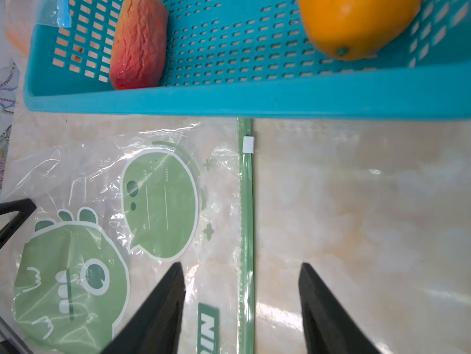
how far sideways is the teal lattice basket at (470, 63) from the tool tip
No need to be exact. 5 centimetres right
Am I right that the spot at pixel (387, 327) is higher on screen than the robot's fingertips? no
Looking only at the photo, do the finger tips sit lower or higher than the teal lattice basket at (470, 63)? lower
